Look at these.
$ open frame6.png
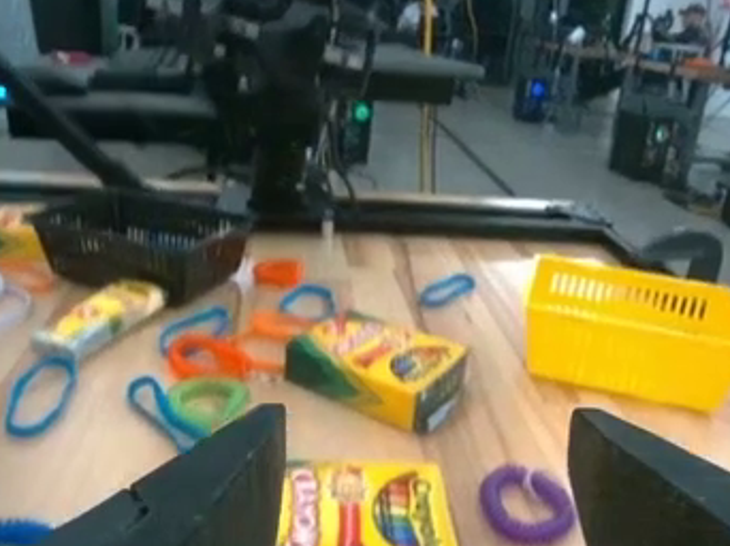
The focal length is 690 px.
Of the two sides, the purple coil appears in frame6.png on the right.
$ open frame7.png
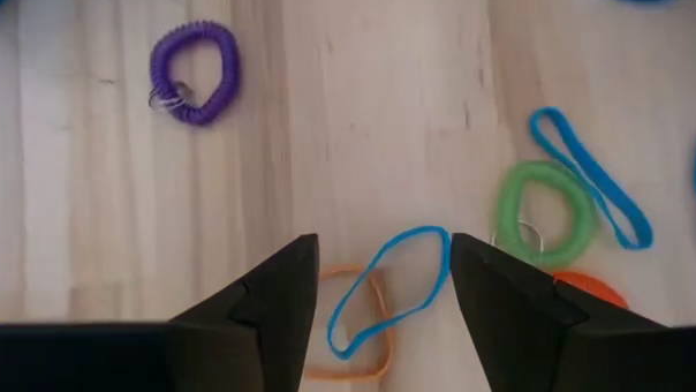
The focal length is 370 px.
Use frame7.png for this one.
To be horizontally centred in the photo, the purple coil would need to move right.
